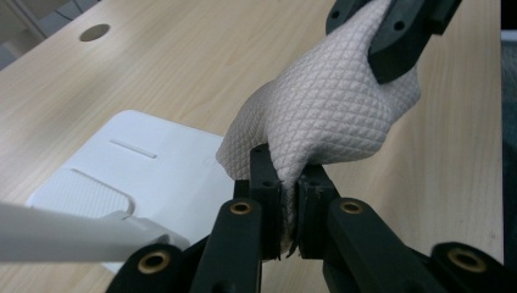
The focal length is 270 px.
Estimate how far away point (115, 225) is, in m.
0.137
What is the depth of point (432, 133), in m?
0.208
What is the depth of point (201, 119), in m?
0.258
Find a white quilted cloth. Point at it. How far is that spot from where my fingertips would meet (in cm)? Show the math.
Where the fingertips would meet: at (280, 164), depth ≈ 11.4 cm
White quilted cloth: at (322, 112), depth ≈ 8.1 cm
Forward = object depth − fingertip depth = 8.1 − 11.4 = -3.3 cm
Right of the fingertips ≈ 1.0 cm
Down from the fingertips ≈ -1.8 cm
Distance = √(forward² + right² + down²) = √((-3.3)² + 1.0² + (-1.8)²) = 3.9 cm
